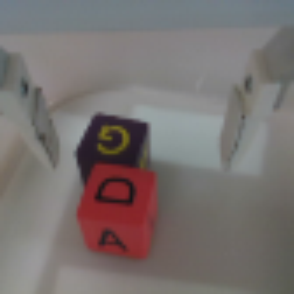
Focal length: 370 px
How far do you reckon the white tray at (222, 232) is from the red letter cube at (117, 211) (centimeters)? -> approximately 7.0 centimeters
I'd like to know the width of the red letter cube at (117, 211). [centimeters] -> approximately 3.9 centimeters
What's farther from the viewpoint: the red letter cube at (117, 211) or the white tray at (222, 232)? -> the white tray
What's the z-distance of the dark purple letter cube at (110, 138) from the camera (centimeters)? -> approximately 21.3 centimeters
